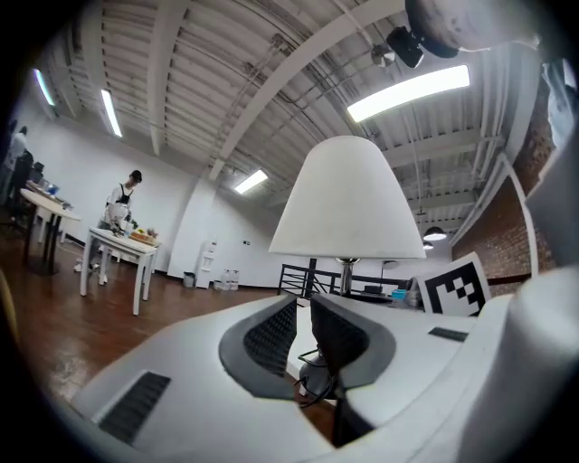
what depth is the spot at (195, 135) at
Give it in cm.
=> 193.8 centimetres from the camera.
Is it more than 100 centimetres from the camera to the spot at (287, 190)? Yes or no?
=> yes
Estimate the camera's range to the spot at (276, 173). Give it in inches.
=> I'd say 115.0 inches.
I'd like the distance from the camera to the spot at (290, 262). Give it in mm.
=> I'd say 4658 millimetres.
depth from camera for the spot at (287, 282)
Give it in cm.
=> 305.7 centimetres, roughly.
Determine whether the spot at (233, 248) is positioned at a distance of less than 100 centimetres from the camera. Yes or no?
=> no
